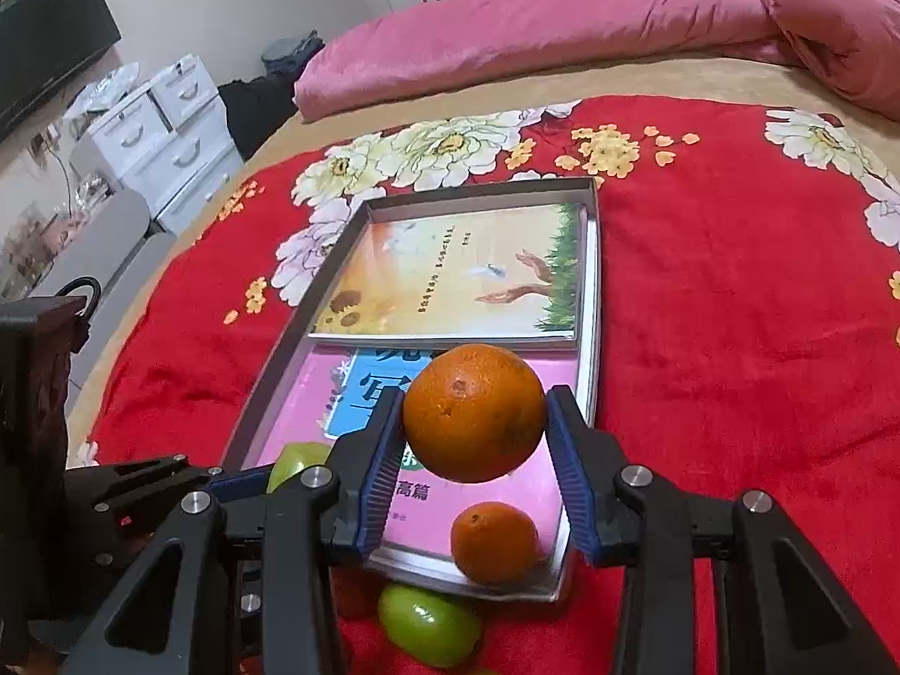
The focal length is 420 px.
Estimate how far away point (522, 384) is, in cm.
10.9
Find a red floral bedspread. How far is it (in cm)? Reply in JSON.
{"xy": [796, 340], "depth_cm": 19.6}
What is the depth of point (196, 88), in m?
1.160
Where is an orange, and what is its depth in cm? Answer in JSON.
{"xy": [473, 409], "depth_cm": 10.2}
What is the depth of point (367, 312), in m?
0.315
